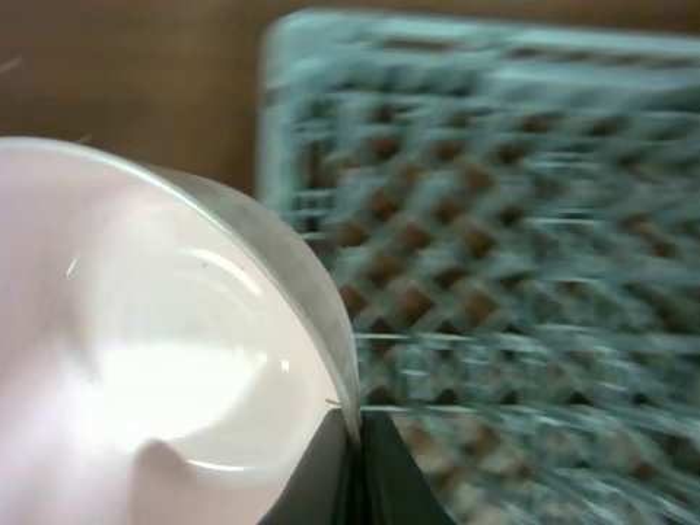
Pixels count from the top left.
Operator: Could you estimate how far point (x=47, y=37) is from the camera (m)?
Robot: 0.41 m.
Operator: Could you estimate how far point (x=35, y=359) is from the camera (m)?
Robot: 0.14 m.
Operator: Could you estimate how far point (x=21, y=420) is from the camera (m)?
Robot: 0.14 m.
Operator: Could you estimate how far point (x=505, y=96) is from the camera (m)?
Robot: 0.38 m.
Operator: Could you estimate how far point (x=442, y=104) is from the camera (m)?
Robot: 0.38 m.
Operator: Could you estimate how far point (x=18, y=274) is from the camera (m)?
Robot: 0.14 m.
